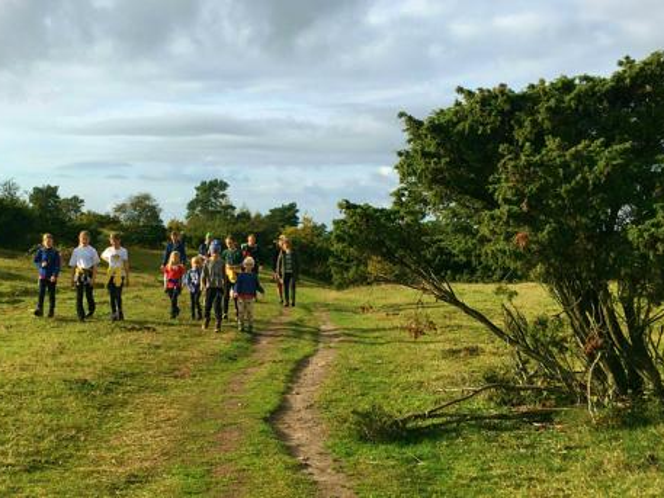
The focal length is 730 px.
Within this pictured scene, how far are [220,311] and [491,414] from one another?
28.1 ft

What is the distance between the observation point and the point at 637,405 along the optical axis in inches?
389

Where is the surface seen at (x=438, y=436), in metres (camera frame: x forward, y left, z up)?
(9.66, -1.41, -2.49)

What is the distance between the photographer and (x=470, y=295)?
99.1 feet

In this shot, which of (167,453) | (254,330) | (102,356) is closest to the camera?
(167,453)

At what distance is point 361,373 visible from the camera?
13615mm

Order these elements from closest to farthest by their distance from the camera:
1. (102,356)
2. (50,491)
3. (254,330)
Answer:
(50,491) → (102,356) → (254,330)

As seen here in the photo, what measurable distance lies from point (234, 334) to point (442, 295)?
786 cm

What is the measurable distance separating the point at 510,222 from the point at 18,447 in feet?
20.3

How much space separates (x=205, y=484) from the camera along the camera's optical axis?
7.48 meters

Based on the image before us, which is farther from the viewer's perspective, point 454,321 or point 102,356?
point 454,321

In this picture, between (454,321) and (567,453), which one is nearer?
(567,453)

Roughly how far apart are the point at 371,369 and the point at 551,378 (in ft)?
13.1

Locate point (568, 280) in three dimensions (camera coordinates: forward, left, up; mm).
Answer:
(9633, -3154, -426)

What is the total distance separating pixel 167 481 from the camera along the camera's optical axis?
296 inches

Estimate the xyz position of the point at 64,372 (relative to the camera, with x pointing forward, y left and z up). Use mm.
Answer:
(11992, 4334, -2004)

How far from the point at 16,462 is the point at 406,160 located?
21.0 ft

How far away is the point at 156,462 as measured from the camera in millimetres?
8150

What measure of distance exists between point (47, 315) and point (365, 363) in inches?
341

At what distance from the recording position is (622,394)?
10383 millimetres

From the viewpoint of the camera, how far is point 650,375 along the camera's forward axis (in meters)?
10.1

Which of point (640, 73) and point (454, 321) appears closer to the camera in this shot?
point (640, 73)

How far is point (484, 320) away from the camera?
10282 millimetres
